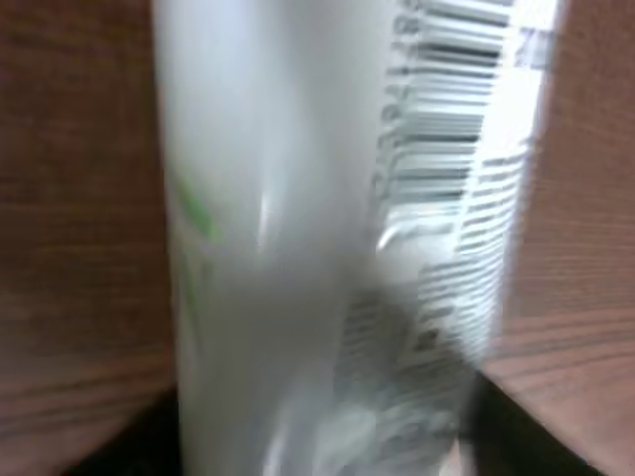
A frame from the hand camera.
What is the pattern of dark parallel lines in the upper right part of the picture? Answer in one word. Barcode
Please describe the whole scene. A blurry close-up shows a shiny, whitish object with printed markings and a small green patch on its left side. It is in front of a brown surface that looks like wood grain. Dark shapes show at the bottom corners of the picture.
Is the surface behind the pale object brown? Yes, the surface behind it is brown.
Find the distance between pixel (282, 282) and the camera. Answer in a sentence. Pixel (282, 282) sits 7.9 cm from the camera.
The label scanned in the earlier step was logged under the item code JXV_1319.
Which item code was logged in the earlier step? The code was JXV_1319.
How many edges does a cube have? A cube has twelve edges.
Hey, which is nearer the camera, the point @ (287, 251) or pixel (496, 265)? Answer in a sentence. Weighing the point @ (287, 251) against pixel (496, 265) for camera distance, the nearer is the point @ (287, 251).
